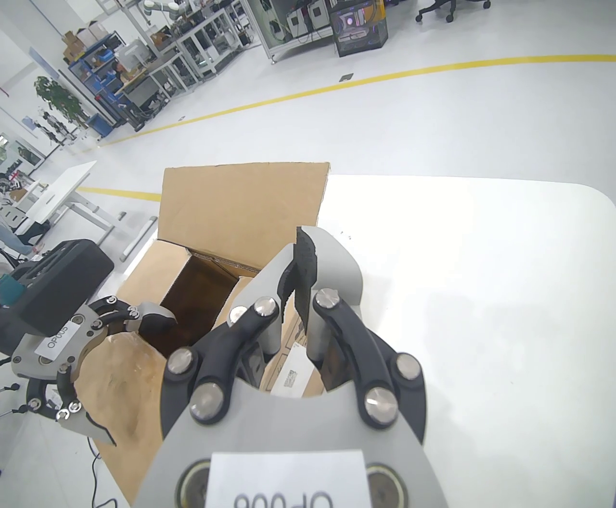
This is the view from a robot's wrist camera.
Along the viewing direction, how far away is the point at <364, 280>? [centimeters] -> Approximately 36.8cm.
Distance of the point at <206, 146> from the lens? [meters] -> Approximately 2.424m.
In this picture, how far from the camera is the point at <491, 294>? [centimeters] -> Approximately 28.3cm.
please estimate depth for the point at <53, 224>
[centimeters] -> Approximately 321.9cm.
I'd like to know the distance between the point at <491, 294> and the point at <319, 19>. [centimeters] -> Approximately 358.9cm.
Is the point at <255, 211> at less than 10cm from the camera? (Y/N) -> N.
